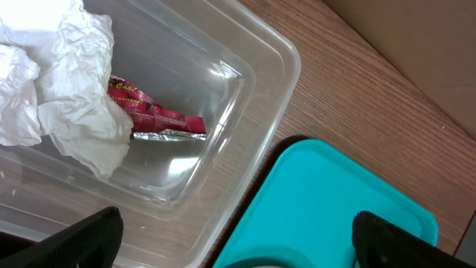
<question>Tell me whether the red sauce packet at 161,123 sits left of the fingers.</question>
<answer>Yes</answer>
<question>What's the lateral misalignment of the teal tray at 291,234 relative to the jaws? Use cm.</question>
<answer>My estimate is 6.9cm right.</answer>
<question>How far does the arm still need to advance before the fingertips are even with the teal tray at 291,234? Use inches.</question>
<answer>6.0in or so.</answer>
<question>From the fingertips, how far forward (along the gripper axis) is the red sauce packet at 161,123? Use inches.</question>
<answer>Around 5.1in forward.</answer>
